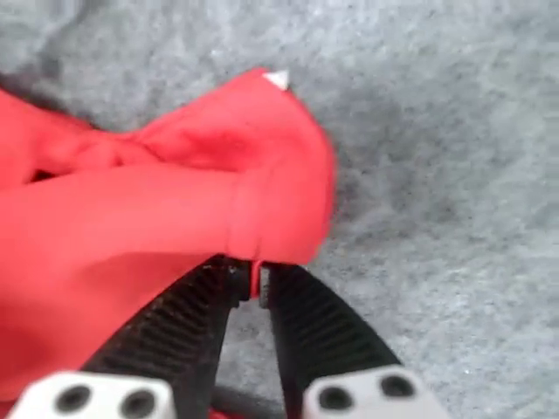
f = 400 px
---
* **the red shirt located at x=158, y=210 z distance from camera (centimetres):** 10.8
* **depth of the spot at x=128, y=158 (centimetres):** 10.1
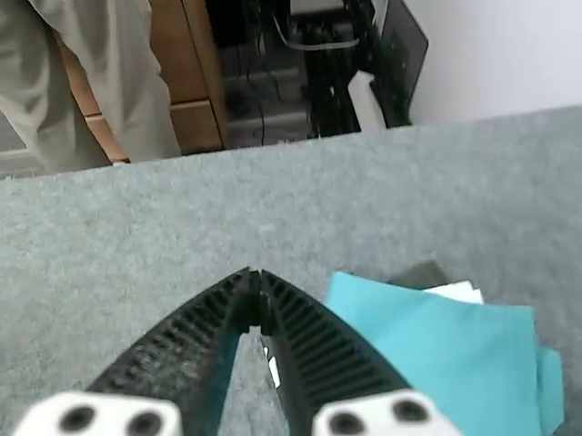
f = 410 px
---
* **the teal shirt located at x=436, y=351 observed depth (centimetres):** 30.4
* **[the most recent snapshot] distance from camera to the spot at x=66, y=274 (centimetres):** 42.3
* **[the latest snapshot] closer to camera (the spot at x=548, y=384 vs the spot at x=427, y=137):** spot at x=548, y=384
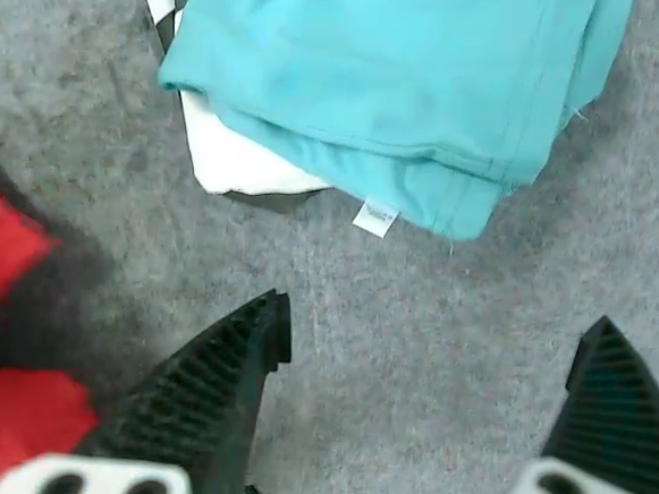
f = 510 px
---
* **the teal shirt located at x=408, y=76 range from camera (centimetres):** 20.8
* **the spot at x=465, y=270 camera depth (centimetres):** 28.1
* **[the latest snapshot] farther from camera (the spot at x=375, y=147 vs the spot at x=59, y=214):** spot at x=59, y=214
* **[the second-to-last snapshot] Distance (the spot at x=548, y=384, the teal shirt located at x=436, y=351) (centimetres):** 9.2
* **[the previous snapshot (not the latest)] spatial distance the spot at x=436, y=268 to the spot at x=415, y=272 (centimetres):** 1.9
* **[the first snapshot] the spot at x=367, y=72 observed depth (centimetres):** 9.5
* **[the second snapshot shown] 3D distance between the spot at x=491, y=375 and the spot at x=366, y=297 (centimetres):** 10.1
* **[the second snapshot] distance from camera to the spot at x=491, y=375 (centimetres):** 29.2
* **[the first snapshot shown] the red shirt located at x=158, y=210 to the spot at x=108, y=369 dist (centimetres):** 4.2
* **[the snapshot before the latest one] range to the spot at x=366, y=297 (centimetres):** 33.4
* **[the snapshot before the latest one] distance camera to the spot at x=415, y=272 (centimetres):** 35.8
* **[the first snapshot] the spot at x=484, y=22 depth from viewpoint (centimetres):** 8.8
